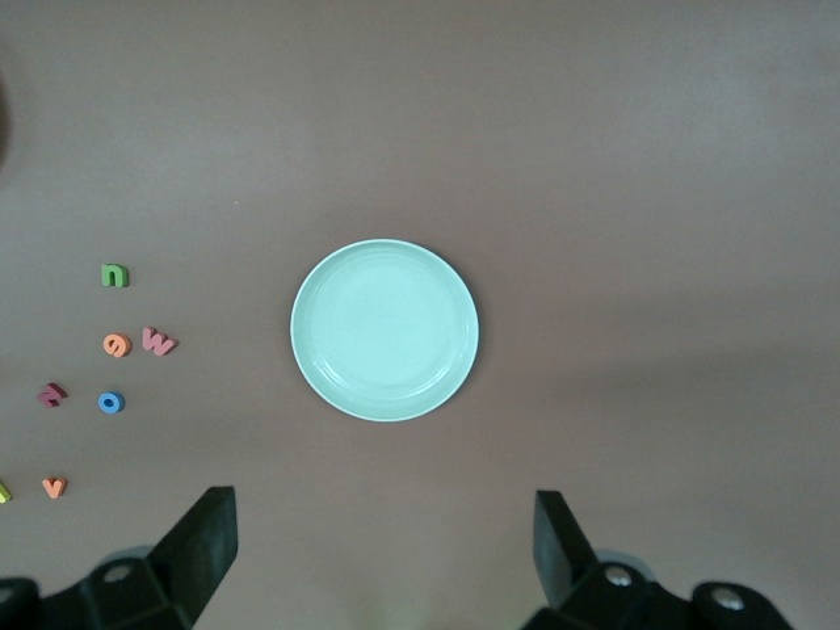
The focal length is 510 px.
How wide must the gripper open to fit around the blue plate?
(A) 15 inches
(B) 8 inches
-> B
Give me the range from the camera to the blue plate.
(A) 14 inches
(B) 34 inches
(C) 22 inches
(D) 53 inches
-> C
